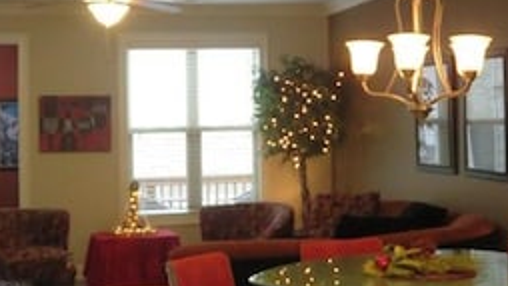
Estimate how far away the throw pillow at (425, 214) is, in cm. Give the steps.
Edge pixels: (400, 216), (452, 216)
Real size ≈ 36.6 cm
Size in the image = 452 - 400 = 52 px
Focal length ≈ 960 px
Distance from the camera = focal length · real size / size in the image = 960 · 36.6 / 52 = 675.7 cm
